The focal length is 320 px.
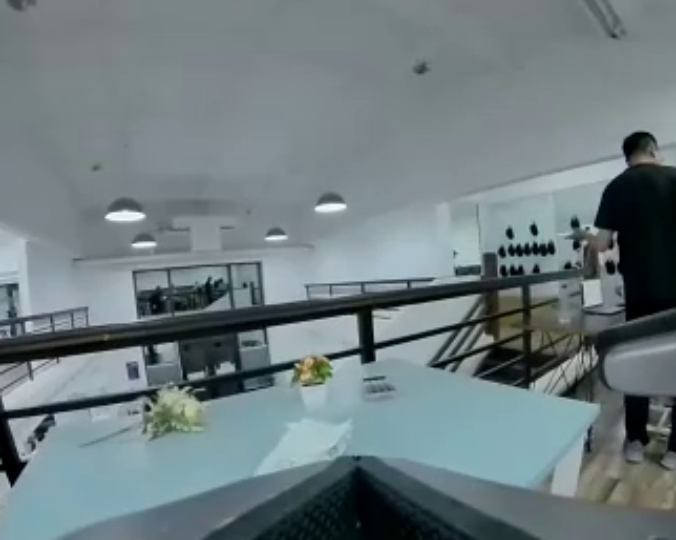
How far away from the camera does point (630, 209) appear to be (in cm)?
118.6

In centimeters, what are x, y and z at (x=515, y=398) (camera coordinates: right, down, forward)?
(45.6, 32.6, 70.5)

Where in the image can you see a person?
(649, 267)

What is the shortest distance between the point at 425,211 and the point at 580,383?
3.45m

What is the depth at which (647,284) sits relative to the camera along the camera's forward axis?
1113mm

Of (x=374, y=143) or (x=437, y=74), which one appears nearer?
(x=437, y=74)

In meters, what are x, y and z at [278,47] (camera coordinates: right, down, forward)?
(-0.617, -2.265, 2.875)

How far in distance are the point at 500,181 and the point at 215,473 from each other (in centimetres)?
419.2

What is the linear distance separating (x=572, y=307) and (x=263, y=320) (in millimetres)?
1794

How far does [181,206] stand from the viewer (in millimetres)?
5716

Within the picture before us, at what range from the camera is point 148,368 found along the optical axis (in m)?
6.20

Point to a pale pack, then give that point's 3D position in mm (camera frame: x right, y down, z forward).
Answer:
[307,440], at (-57, 302, 516)

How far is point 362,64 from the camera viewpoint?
326.9cm

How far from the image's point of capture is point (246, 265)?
266.45 inches

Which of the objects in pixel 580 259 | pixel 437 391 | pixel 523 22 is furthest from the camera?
pixel 580 259

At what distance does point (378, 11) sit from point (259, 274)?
17.558 ft

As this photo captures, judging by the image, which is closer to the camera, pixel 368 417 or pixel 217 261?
pixel 368 417

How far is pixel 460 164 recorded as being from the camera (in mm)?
4032

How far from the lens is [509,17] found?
2.53 metres
